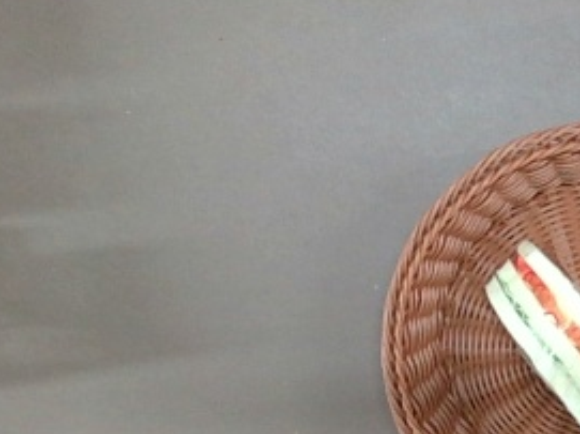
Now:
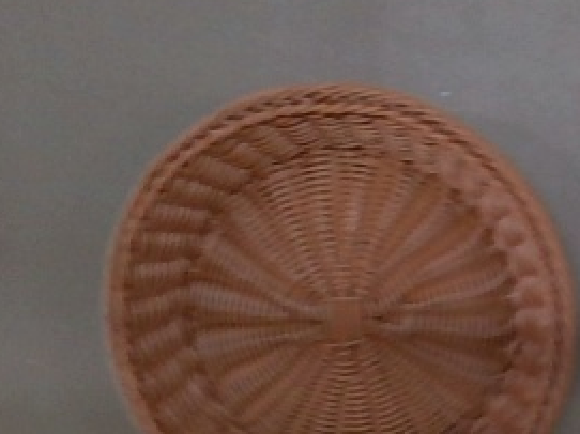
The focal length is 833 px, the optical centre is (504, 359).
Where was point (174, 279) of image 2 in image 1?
[433, 331]
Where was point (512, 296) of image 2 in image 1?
out of view
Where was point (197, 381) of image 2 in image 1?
[463, 424]
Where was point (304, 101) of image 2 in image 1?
[554, 143]
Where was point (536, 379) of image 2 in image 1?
out of view
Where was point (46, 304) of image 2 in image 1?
[304, 377]
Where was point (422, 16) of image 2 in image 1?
out of view
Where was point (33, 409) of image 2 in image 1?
out of view
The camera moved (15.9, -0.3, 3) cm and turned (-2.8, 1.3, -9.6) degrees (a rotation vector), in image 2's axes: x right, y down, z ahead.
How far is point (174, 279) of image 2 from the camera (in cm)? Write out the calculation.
Match in image 1: (433, 331)
Lens distortion: small
Corrected for the turn = (433, 331) rotated by (2.8, -1.3, 9.6) degrees = (423, 277)
Disparity in x = 423 - 174 = 249 px
Pixels from centre = 423 - 504 = -81 px
Depth = (focal length · move right - pixels from centre · move ahead) / disparity = (833 · 15.9 - (-81) · 3) / 249 = (13244.7 - (-243)) / 249 = 13487.7 / 249 = 54.2 cm
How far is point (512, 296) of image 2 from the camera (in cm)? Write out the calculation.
Match in image 1: out of view, so can't triangulate
Estimated depth ≈ 54.1 cm
